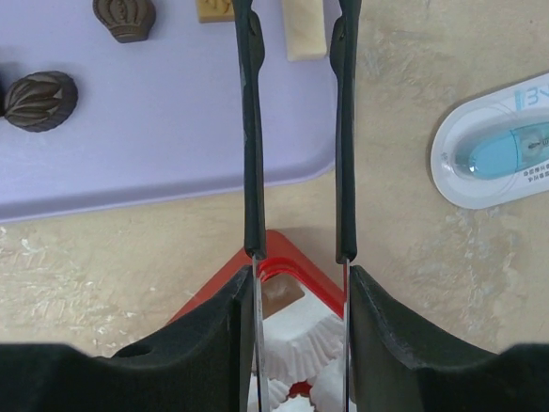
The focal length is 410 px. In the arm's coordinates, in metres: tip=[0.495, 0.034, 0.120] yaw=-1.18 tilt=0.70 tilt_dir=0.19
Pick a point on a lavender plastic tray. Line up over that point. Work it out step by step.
Lavender plastic tray: pixel (145, 146)
Going straight down, the gripper lands at: (275, 220)
Offset right in the picture ~ -0.072 m
Offset up in the picture ~ 0.045 m
Picture right, in the arm's axes = (cos(yaw), sin(yaw)) = (cos(-1.18), sin(-1.18)) = (0.381, -0.925)
Picture up, in the arm's axes = (-sin(yaw), cos(yaw)) = (0.925, 0.381)
Move = offset right * picture right + offset up * picture up = -0.072 * (0.381, -0.925) + 0.045 * (0.925, 0.381) = (0.014, 0.084) m
Goal = tip + move = (0.495, 0.034) + (0.014, 0.084) = (0.509, 0.118) m
Length of the move = sqrt(0.014**2 + 0.084**2) = 0.085 m
Lined up before moving (within 0.02 m)? 0.085 >= 0.02, so no
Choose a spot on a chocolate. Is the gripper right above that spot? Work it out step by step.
Chocolate: pixel (42, 96)
Going straight down, the gripper lands at: (275, 220)
Offset right in the picture ~ -0.114 m
Offset up in the picture ~ 0.069 m
Picture right, in the arm's axes = (cos(yaw), sin(yaw)) = (cos(-1.18), sin(-1.18)) = (0.381, -0.925)
Picture up, in the arm's axes = (-sin(yaw), cos(yaw)) = (0.925, 0.381)
Move = offset right * picture right + offset up * picture up = -0.114 * (0.381, -0.925) + 0.069 * (0.925, 0.381) = (0.020, 0.132) m
Goal = tip + move = (0.495, 0.034) + (0.020, 0.132) = (0.515, 0.166) m
Length of the move = sqrt(0.020**2 + 0.132**2) = 0.134 m
Lined up (within 0.02 m)? 0.134 >= 0.02, so no
